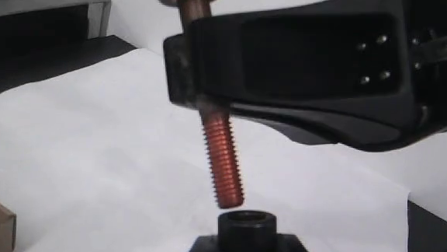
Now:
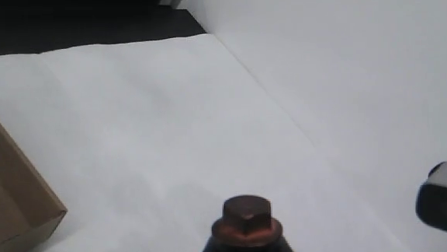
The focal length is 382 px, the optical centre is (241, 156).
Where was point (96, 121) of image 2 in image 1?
[40, 145]
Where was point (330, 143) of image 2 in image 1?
hidden
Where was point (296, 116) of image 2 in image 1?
hidden
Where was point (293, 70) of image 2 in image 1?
hidden
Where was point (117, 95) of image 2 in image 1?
[57, 119]
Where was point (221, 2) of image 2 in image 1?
[142, 17]
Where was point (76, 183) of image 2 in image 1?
[31, 199]
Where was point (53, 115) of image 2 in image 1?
out of view
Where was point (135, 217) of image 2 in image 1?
[96, 214]
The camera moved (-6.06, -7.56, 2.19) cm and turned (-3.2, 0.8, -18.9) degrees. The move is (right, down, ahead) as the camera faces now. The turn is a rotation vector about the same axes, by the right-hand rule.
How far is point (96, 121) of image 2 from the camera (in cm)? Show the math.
Match in image 1: (40, 145)
Lens distortion: small
With the camera's turn undone = (40, 145) rotated by (3.2, -0.8, 18.9) degrees = (50, 57)
Shift in y = 57 - 121 = -64 px
Pixels from centre = 57 - 156 = -99 px
Depth = (focal length · move down - pixels from centre · move ahead) / shift = (382 · (-7.56) - (-99) · 2.19) / (-64) = (-2887.92 - (-216.81)) / (-64) = -2671.11 / (-64) = 41.7 cm
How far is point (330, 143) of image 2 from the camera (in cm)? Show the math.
Match in image 1: hidden, so can't triangulate
Estimated depth ≈ 66.2 cm
